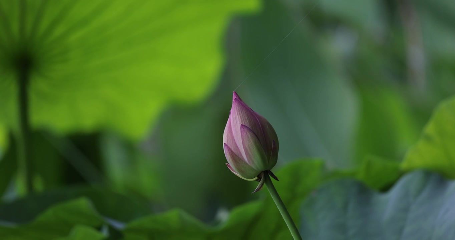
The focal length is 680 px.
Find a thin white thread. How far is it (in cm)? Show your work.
Position in the image: (276, 47)
Endpoints: (235, 90), (317, 2)
Size in the image = sqrt((317 - 235)**2 + (90 - 2)**2) = 120 px
Actual size ~ 13.7 cm
Depth = focal length * actual size / size in the image = 680 * 13.7 / 120 = 77.6 cm
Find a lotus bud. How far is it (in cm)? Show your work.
Position in the image: (249, 143)
Endpoints: (235, 92), (261, 187)
Size in the image = sqrt((261 - 235)**2 + (187 - 92)**2) = 98 px
Actual size ~ 10.1 cm
Depth = focal length * actual size / size in the image = 680 * 10.1 / 98 = 70.1 cm
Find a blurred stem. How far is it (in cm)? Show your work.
Position in the image: (24, 125)
Endpoints: (22, 58), (26, 192)
Size in the image = sqrt((26 - 22)**2 + (192 - 58)**2) = 134 px
Actual size ~ 28.2 cm
Depth = focal length * actual size / size in the image = 680 * 28.2 / 134 = 143.1 cm
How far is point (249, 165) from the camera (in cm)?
69.4
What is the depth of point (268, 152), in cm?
69.1
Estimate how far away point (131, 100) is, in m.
1.955
